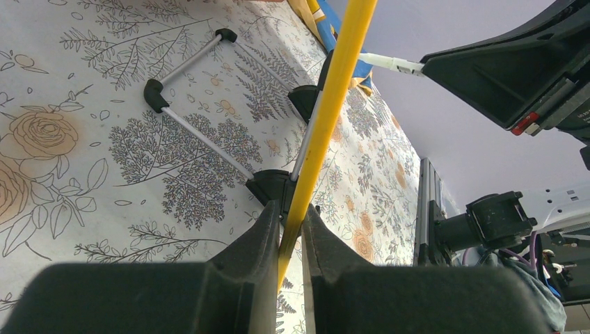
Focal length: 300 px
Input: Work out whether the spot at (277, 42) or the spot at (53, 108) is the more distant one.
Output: the spot at (277, 42)
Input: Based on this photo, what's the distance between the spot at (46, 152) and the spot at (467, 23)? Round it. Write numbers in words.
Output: eighty centimetres
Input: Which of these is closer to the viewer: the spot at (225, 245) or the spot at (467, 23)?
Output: the spot at (225, 245)
